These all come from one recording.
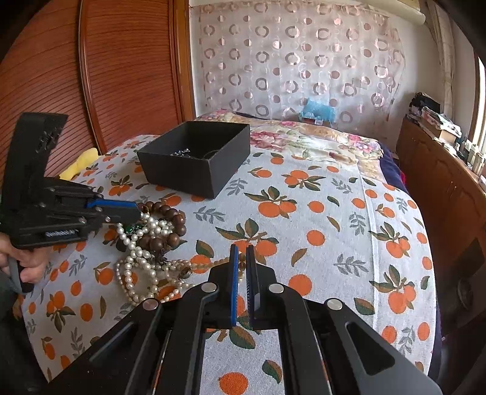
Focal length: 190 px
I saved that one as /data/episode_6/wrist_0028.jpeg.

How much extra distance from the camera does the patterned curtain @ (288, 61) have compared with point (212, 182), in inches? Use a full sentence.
The range offset of the patterned curtain @ (288, 61) beyond point (212, 182) is 48.4 in.
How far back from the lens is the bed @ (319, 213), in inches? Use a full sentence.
Looking through the camera, the bed @ (319, 213) is about 8.2 in away.
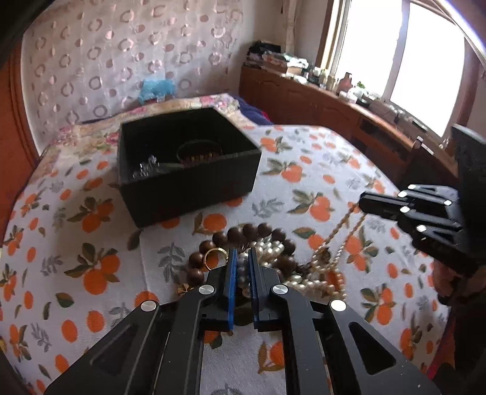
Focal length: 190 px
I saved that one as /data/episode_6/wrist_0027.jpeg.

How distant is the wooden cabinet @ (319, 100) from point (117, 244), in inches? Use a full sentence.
The distance of point (117, 244) from the wooden cabinet @ (319, 100) is about 59.1 in.
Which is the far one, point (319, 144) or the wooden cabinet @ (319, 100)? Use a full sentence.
Between point (319, 144) and the wooden cabinet @ (319, 100), the one lying at greater depth is the wooden cabinet @ (319, 100).
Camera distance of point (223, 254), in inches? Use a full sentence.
The estimated depth of point (223, 254) from the camera is 6.0 in.
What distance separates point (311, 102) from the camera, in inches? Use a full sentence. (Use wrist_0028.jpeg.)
From the lens, point (311, 102) is about 65.5 in away.
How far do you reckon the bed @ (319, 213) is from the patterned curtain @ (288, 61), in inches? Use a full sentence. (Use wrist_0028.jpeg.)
The estimated distance from the patterned curtain @ (288, 61) to the bed @ (319, 213) is 77.0 in.
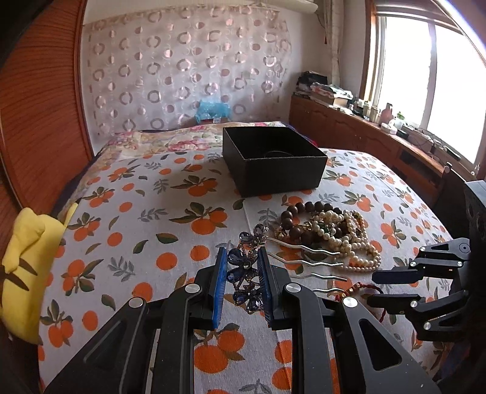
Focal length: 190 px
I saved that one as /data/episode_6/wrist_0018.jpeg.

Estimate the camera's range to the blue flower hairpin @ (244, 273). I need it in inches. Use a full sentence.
The photo places the blue flower hairpin @ (244, 273) at a depth of 4.6 in.
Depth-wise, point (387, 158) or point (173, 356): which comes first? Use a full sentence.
From the camera's viewpoint, the closer of point (387, 158) and point (173, 356) is point (173, 356).
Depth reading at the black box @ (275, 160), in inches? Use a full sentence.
The distance between the camera and the black box @ (275, 160) comes out to 8.6 in.
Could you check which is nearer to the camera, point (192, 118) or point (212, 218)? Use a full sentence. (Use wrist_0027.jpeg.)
Of the two, point (192, 118) and point (212, 218), the one nearest the camera is point (212, 218).
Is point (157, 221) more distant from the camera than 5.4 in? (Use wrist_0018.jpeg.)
yes
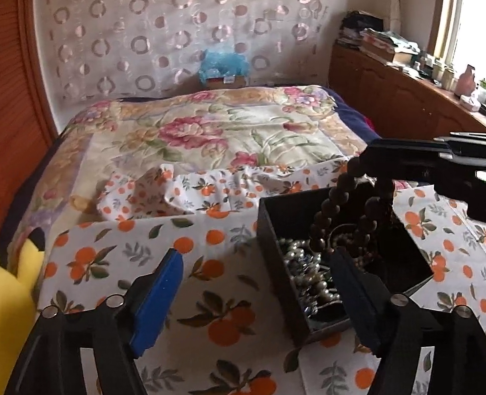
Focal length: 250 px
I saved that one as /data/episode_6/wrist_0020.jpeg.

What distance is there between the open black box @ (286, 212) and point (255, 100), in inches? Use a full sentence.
The real-world distance between the open black box @ (286, 212) and point (255, 100) is approximately 41.8 in.
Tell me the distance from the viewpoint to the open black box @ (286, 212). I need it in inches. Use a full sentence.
The open black box @ (286, 212) sits 9.1 in from the camera.
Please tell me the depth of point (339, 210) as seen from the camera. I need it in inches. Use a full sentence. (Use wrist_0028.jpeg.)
Looking through the camera, point (339, 210) is about 8.2 in away.
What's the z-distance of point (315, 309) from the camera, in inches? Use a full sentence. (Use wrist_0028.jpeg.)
Point (315, 309) is at a depth of 2.6 in.
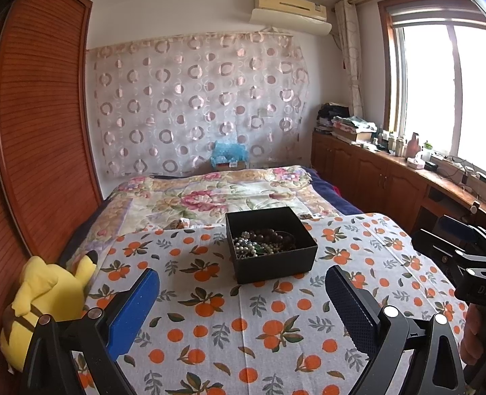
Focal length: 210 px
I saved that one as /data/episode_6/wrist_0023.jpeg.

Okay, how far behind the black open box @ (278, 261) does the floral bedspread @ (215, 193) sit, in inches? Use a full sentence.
The depth of the floral bedspread @ (215, 193) minus the depth of the black open box @ (278, 261) comes out to 38.1 in.
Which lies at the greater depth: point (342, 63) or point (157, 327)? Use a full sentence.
Of the two, point (342, 63) and point (157, 327), the farther is point (342, 63).
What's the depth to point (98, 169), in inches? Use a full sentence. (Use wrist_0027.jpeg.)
The z-distance from the camera to point (98, 169) is 7.8 in.
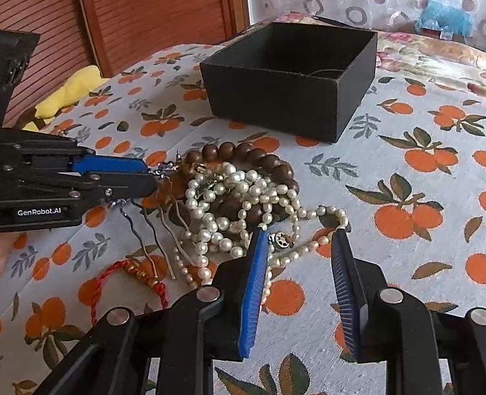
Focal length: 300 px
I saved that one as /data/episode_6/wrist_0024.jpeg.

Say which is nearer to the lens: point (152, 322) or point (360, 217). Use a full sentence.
Of point (152, 322) and point (360, 217), the one in front from the camera's view is point (152, 322).
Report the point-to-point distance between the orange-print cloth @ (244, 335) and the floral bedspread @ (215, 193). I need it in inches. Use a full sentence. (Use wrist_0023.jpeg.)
The actual distance between the orange-print cloth @ (244, 335) and the floral bedspread @ (215, 193) is close to 42.0 in.
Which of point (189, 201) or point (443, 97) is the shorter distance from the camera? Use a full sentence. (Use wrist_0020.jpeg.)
Between point (189, 201) and point (443, 97), the one more in the foreground is point (189, 201).
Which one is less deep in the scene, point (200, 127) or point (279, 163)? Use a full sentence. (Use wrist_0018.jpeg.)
The nearer to the camera, of point (200, 127) and point (279, 163), is point (279, 163).
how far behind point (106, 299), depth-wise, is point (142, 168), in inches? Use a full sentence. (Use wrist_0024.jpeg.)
Along the optical axis, point (142, 168) is offset behind point (106, 299) by 2.3 in.
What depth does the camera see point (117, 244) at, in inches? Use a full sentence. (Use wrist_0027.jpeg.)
Point (117, 244) lies at roughly 5.6 in from the camera.
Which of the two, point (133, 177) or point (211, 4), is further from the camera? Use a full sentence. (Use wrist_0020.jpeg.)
Between point (133, 177) and point (211, 4), the object deeper in the scene is point (211, 4).
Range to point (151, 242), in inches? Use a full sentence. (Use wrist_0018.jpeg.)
By my estimate, point (151, 242) is 7.1 in from the camera.
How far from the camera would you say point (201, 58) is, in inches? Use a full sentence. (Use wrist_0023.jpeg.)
The z-distance from the camera to point (201, 58) is 65.8 in.
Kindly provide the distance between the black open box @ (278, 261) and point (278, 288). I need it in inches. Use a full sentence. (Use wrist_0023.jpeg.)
Between the black open box @ (278, 261) and point (278, 288), the distance is 1.8 in.
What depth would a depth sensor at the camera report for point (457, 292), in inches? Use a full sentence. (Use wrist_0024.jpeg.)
Point (457, 292) sits 4.9 in from the camera.
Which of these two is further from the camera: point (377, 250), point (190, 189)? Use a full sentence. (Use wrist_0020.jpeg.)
Out of point (377, 250) and point (190, 189), the one further from the camera is point (190, 189).
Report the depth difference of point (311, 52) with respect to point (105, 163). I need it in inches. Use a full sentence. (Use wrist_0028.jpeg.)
The depth of point (311, 52) exceeds that of point (105, 163) by 37.3 in.
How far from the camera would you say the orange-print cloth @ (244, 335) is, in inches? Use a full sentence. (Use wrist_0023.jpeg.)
The orange-print cloth @ (244, 335) lies at roughly 8.7 in from the camera.
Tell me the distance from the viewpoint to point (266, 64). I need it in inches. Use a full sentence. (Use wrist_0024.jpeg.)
Looking through the camera, point (266, 64) is about 12.4 in away.
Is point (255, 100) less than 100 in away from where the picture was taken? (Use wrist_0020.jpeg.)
yes
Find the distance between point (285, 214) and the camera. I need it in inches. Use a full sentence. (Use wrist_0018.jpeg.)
The estimated depth of point (285, 214) from the camera is 8.3 in.
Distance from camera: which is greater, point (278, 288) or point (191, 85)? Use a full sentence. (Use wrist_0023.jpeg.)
Ranking point (278, 288) and point (191, 85) by depth, the farther comes out as point (191, 85).
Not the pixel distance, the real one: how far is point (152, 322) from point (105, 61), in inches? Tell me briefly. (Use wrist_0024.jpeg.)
Straight-line distance, point (152, 322) to point (105, 61): 39.5 in.
